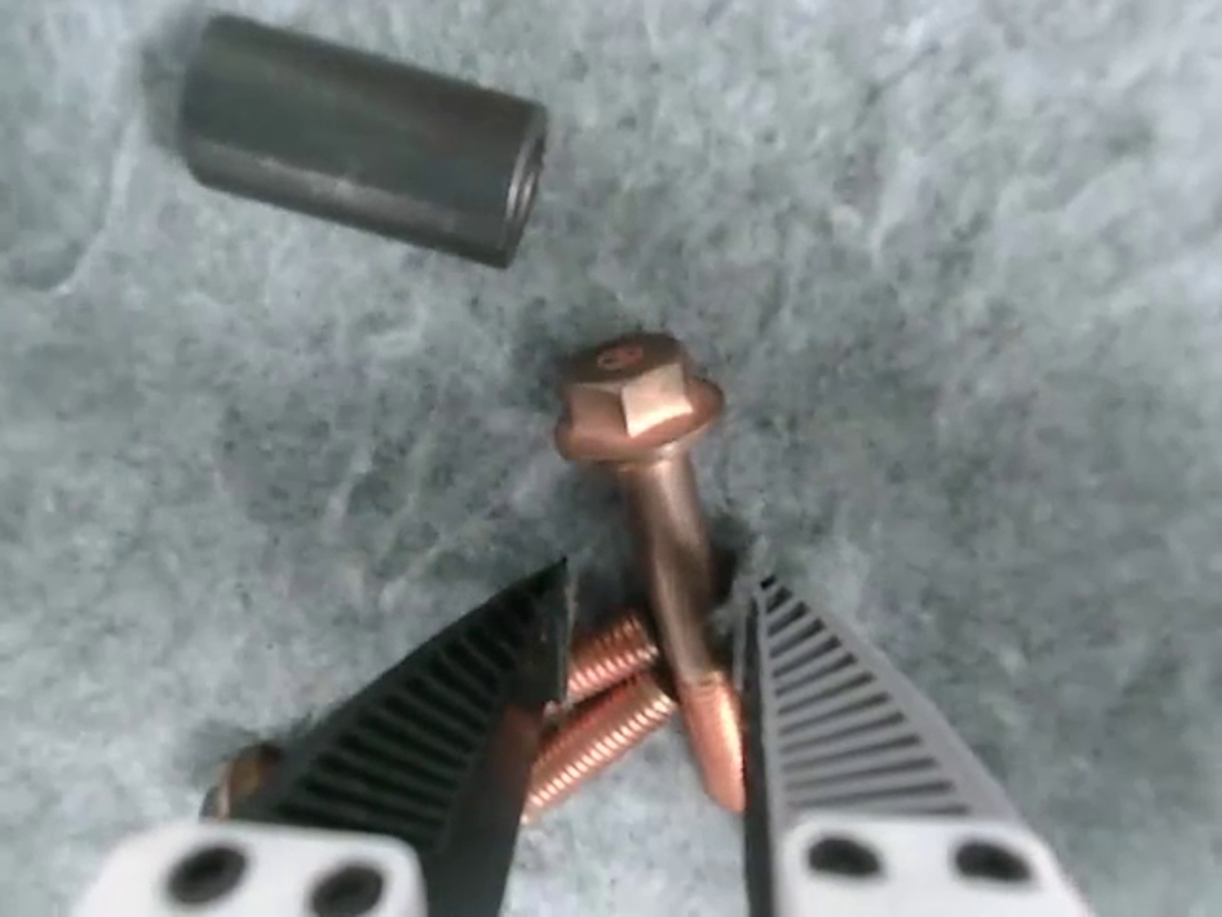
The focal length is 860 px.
**Across, is the loose sleeve bigger than 3.5 centimetres? Return a boolean.**
false

**The length of the loose sleeve is what? Roughly is fine. Say it as you would aloud.**
three centimetres

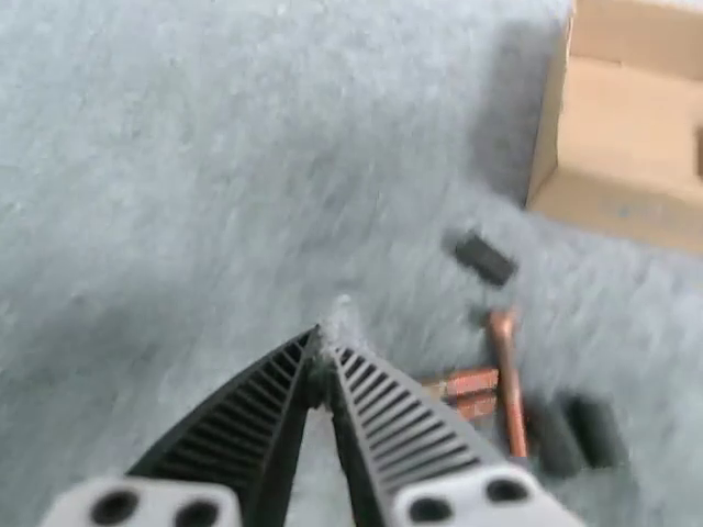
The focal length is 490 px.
**The length of the lone sleeve is what? Roughly is fine. Say it as you would aloud.**
three centimetres

